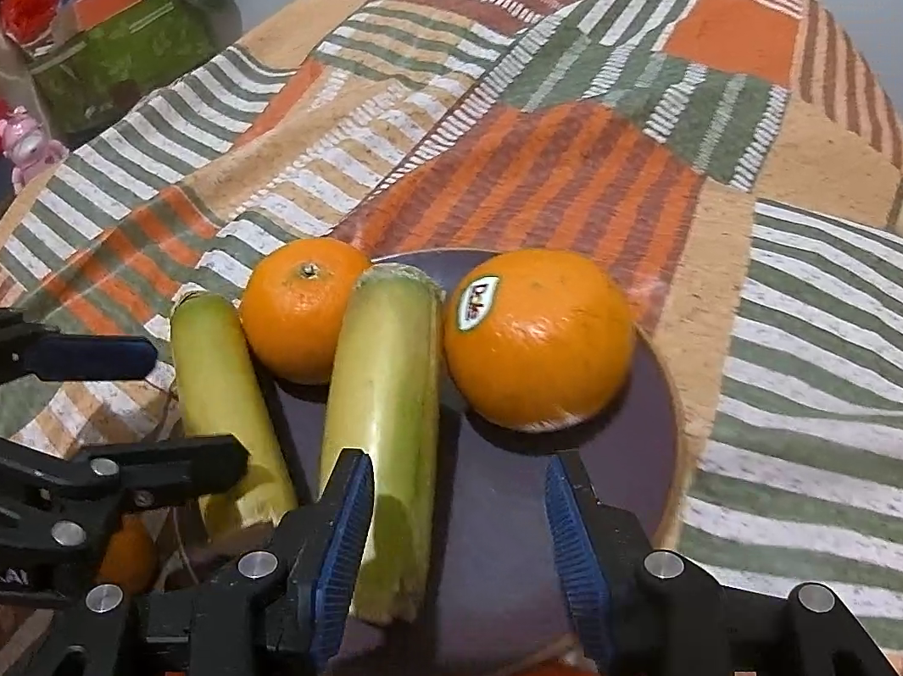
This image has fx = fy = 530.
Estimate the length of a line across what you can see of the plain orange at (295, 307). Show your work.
Physical size: about 5.9 cm
Opposite edges: (273, 372), (321, 238)
Size in the image = sqrt((321 - 273)^2 + (372 - 238)^2) = 142 px
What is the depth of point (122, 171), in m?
0.337
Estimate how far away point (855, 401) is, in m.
0.180
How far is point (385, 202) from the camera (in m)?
0.275
